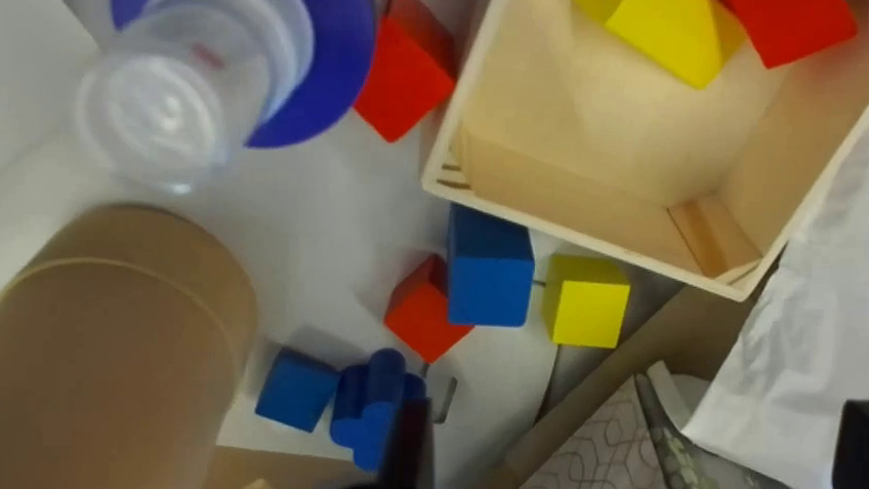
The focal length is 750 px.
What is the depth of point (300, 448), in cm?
39.7
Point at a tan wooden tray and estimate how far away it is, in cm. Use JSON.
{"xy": [569, 192], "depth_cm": 29.2}
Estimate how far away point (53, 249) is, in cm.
27.9
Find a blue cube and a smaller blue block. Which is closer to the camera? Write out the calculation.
Blue cube: pixel (490, 278), depth ~ 26.7 cm
Smaller blue block: pixel (296, 391), depth ~ 35.4 cm
Comparison: 26.7 < 35.4
Closer: blue cube
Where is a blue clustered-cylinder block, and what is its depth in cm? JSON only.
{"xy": [377, 405], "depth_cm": 33.3}
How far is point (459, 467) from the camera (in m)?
0.41
